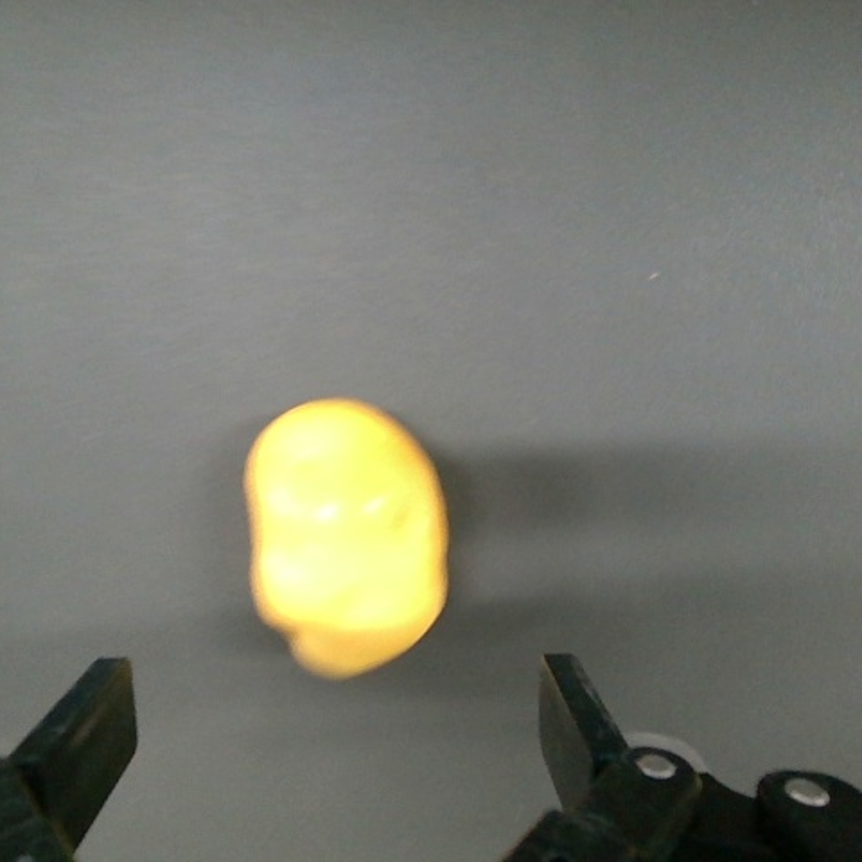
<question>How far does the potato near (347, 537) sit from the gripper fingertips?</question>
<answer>6.7 centimetres</answer>
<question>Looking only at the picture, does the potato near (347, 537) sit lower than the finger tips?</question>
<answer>no</answer>
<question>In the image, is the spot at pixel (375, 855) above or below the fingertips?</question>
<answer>below</answer>
